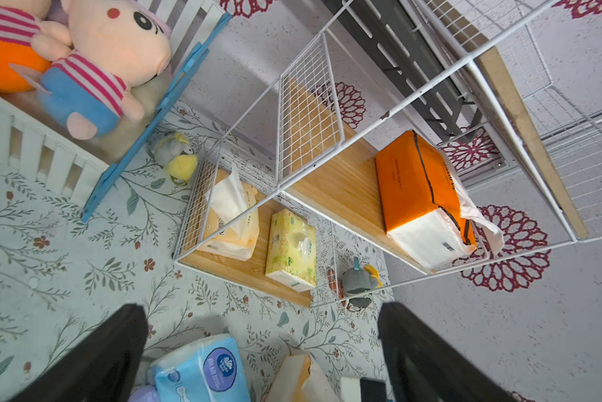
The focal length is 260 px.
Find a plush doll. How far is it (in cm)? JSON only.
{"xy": [121, 53], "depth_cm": 30.4}
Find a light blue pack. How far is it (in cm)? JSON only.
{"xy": [198, 373], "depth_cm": 32.0}
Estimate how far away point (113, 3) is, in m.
0.30
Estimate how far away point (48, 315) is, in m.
0.28
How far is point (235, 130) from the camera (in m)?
0.67
